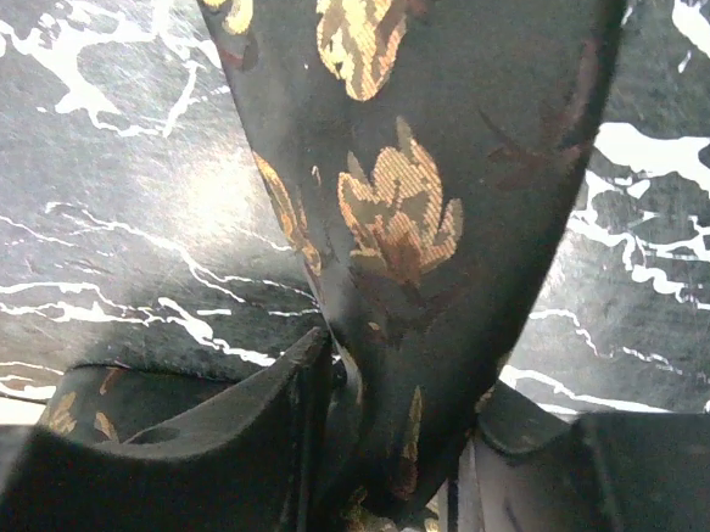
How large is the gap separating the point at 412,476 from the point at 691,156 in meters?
0.088

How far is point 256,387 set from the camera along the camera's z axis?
101 mm

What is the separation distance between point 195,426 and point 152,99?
0.074 m

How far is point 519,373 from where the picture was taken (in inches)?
6.31

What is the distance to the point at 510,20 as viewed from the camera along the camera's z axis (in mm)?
80

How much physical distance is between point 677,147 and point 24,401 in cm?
26.3

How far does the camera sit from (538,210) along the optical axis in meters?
0.085

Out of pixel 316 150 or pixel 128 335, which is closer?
pixel 316 150

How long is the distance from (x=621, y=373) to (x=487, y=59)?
0.367ft

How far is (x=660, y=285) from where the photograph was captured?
12.5 centimetres

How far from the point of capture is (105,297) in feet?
0.574

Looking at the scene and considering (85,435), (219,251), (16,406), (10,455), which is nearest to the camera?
(10,455)

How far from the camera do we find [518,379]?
0.533 feet

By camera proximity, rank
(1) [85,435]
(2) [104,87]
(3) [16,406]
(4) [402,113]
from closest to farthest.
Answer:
(4) [402,113] < (2) [104,87] < (1) [85,435] < (3) [16,406]

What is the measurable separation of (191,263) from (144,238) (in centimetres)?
1.4

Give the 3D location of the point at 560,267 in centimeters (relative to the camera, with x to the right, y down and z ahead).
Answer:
(5.2, 0.0, 12.8)

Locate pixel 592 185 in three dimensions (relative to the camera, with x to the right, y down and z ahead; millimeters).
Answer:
(52, -18, 111)

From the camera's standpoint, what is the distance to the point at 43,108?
0.421ft

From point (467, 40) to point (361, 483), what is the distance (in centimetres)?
9.4

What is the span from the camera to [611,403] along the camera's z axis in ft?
0.530

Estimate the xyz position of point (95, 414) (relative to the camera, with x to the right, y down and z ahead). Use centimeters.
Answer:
(-8.9, 5.1, 18.9)

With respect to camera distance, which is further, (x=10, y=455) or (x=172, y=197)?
(x=172, y=197)

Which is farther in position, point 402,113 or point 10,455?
point 402,113
